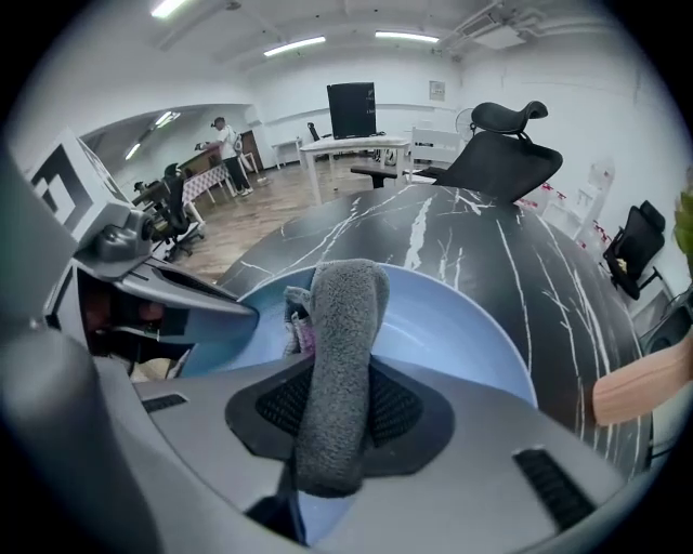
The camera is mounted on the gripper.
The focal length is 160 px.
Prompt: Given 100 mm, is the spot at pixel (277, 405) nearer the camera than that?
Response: yes

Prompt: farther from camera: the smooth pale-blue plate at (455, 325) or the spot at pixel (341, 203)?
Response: spot at pixel (341, 203)

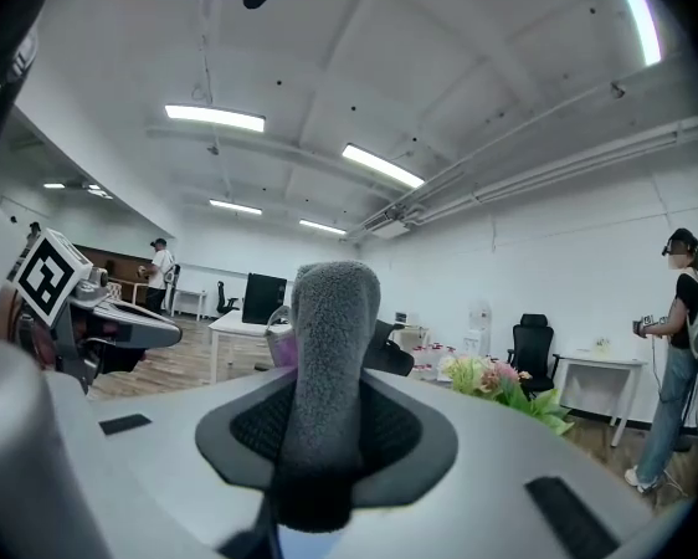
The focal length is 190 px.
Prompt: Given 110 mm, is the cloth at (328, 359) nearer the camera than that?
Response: yes

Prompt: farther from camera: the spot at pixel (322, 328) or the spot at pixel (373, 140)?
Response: spot at pixel (373, 140)

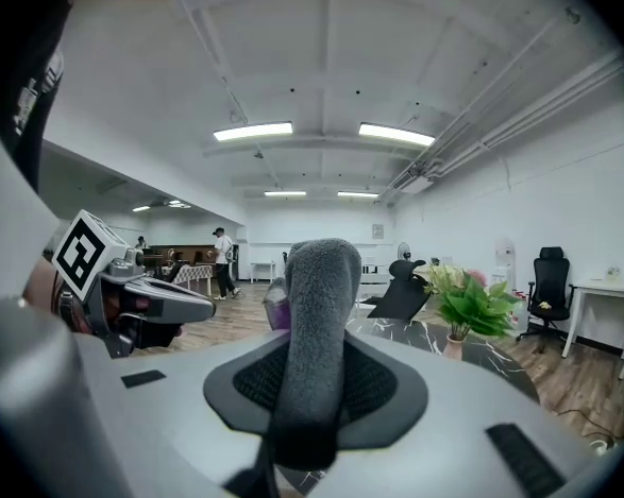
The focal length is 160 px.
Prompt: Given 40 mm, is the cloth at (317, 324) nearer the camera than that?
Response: no

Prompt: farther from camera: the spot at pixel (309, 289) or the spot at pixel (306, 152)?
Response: spot at pixel (306, 152)

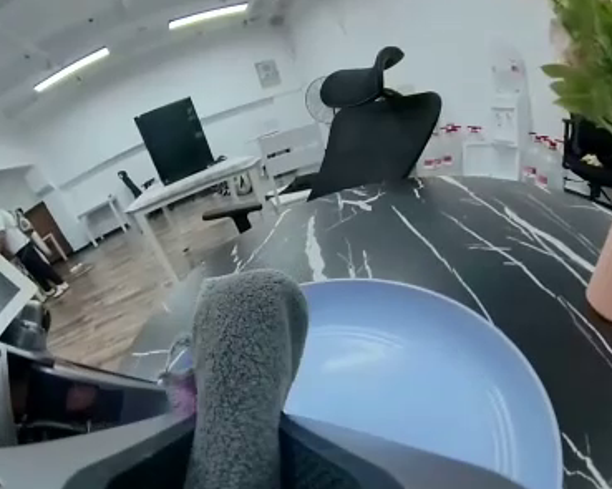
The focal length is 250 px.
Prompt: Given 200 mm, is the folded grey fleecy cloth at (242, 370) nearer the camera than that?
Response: yes

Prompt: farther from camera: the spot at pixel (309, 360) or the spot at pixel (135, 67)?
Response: spot at pixel (135, 67)

